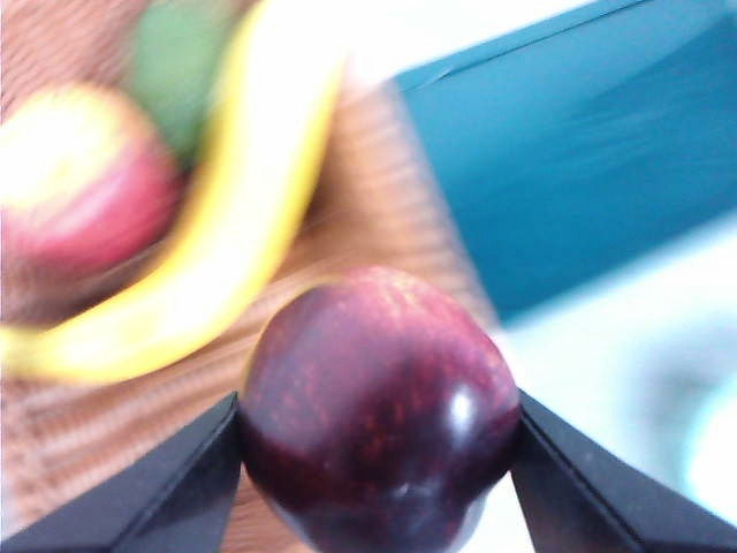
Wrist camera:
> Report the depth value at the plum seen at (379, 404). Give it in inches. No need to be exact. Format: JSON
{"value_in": 4}
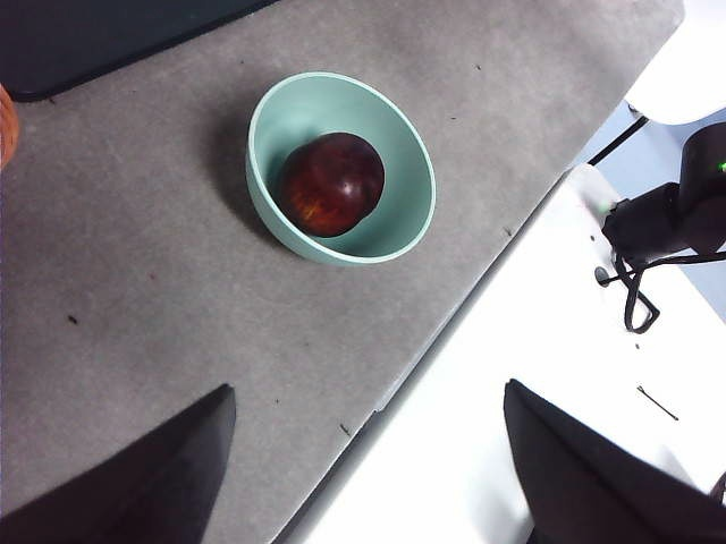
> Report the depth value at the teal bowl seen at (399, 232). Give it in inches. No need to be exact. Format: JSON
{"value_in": 13}
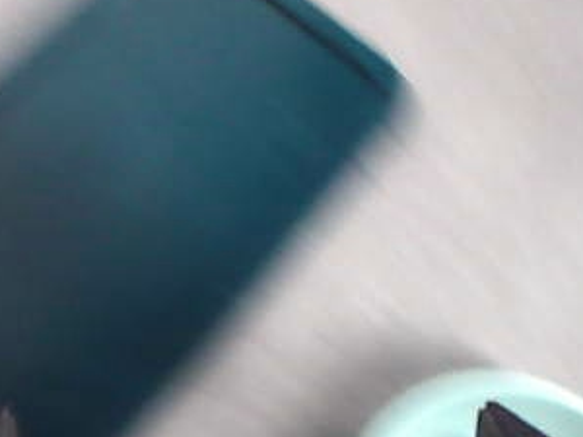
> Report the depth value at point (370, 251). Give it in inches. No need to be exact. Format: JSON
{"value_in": 15}
